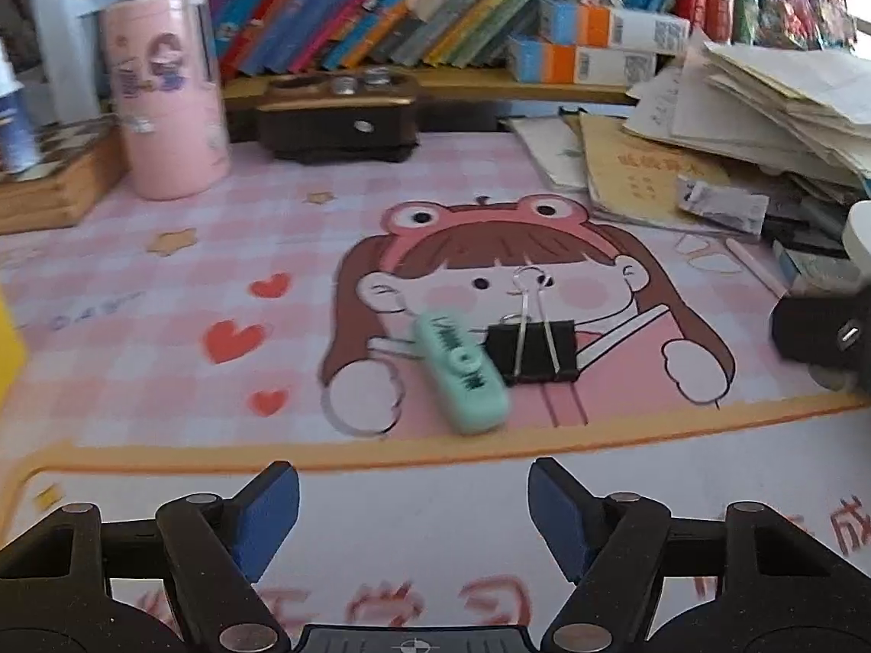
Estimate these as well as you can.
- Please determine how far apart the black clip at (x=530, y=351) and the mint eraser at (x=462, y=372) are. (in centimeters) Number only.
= 3.7
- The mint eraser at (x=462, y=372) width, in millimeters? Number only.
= 25
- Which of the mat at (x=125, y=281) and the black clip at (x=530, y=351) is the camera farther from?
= mat
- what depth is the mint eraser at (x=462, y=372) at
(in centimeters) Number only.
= 23.5
